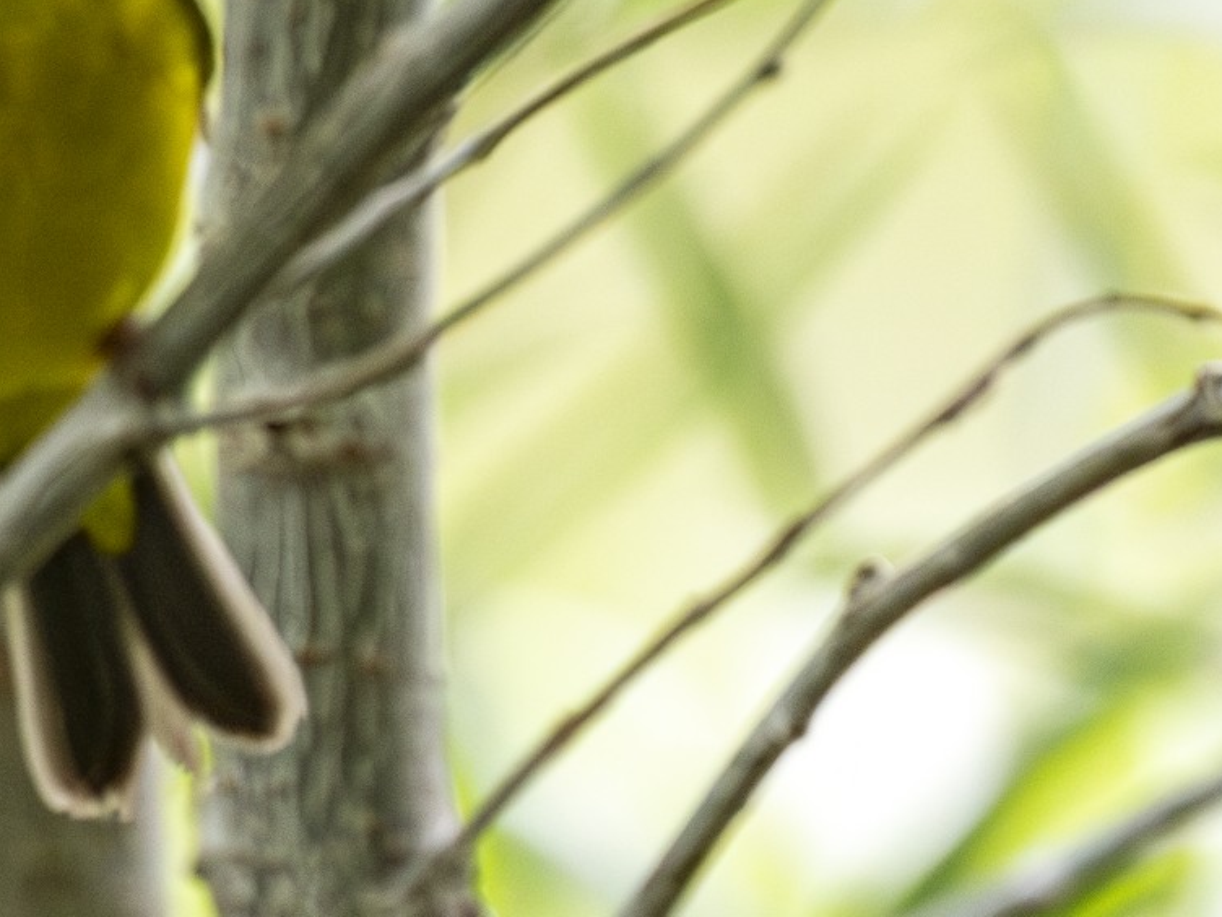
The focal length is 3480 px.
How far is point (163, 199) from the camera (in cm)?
38.7
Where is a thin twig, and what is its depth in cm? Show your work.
Location: (792, 543)
Opposite edges: (394, 886), (1135, 293)
Size in pixels = √((1135 − 394)² + (886 − 293)²) = 949 px
Real size ≈ 8.8 cm
Depth = focal length × real size ÷ size in pixels = 3480 × 8.8 ÷ 949 = 32.3 cm
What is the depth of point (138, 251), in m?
0.39
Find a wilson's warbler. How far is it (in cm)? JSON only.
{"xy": [31, 215], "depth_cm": 37.8}
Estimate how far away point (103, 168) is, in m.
0.38
